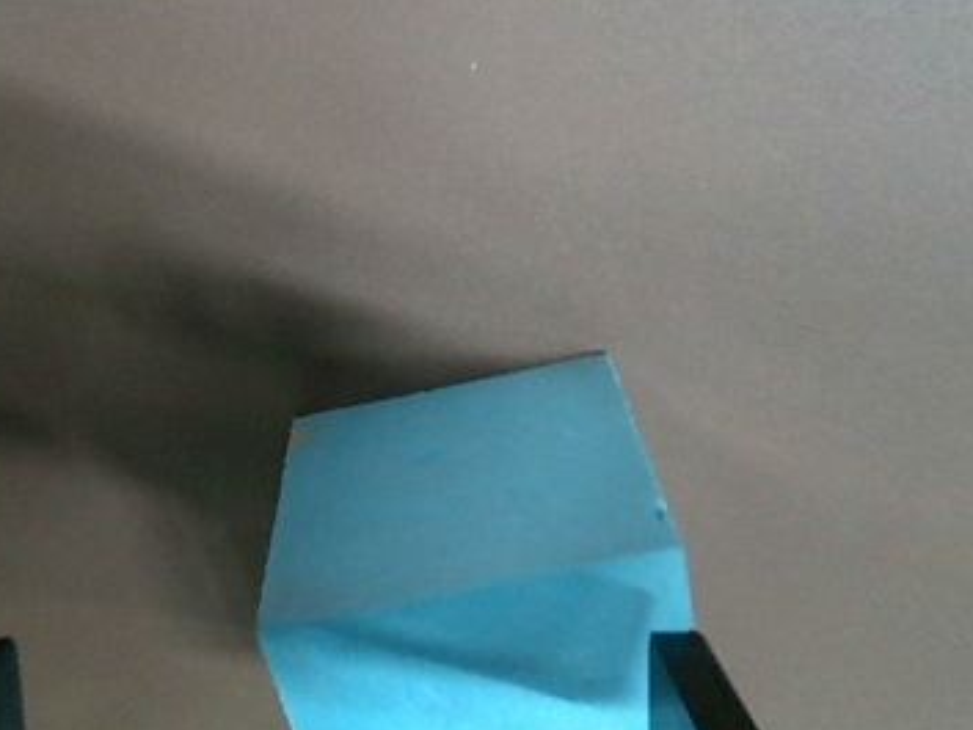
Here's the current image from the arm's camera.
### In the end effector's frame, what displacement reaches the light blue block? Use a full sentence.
Measured from the fingertips in the gripper frame, the light blue block lies 0.8 inches right, 0.8 inches up and 0.5 inches back.

